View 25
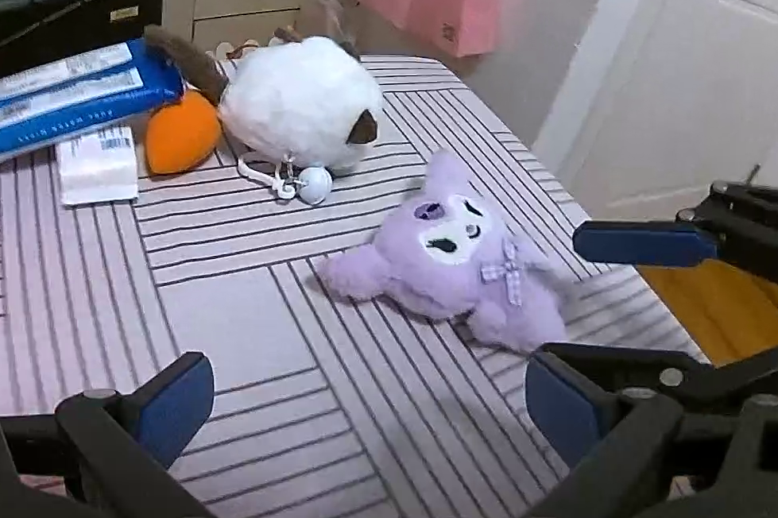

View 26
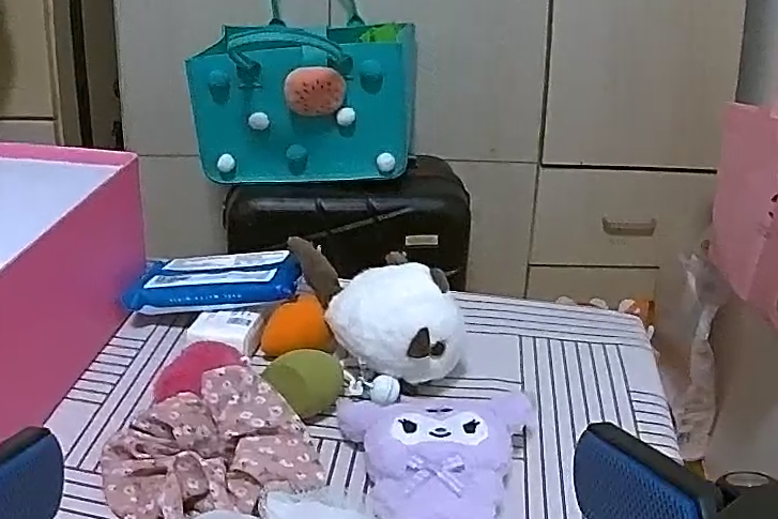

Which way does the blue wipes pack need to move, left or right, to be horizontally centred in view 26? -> right
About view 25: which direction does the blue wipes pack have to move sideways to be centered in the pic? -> right
